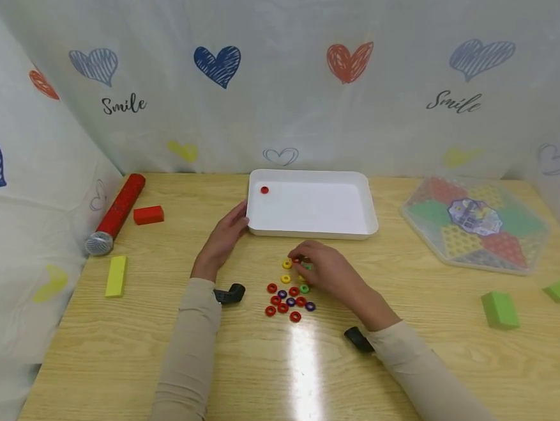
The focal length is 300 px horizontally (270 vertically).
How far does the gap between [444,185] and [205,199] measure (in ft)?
1.86

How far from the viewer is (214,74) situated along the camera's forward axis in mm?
492

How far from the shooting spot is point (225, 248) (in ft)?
1.80

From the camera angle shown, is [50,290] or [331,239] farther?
[331,239]

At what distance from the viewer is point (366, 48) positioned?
1.544ft

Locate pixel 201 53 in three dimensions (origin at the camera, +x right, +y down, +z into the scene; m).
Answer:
(-0.127, -0.280, 0.465)

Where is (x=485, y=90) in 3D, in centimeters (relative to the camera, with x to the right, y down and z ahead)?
(34.8, -22.8, 55.3)

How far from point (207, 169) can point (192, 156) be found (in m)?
0.06

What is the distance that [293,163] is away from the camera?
0.72 meters

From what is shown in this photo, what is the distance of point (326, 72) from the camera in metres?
0.50

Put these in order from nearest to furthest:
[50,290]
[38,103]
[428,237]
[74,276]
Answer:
[38,103] → [50,290] → [74,276] → [428,237]

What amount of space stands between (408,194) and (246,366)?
1.763ft

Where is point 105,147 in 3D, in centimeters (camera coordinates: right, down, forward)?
(-40.2, -16.0, 63.9)

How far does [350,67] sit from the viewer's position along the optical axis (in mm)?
499

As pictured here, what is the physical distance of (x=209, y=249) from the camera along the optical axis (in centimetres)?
52.3

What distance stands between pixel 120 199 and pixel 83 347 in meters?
0.33

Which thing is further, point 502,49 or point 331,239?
point 331,239

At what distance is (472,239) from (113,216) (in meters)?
0.75

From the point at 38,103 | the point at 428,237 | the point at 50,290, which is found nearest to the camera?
the point at 38,103

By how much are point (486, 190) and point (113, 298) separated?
2.789 ft

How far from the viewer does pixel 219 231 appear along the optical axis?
1.807ft

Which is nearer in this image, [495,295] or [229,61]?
[229,61]

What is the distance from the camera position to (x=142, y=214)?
627 millimetres
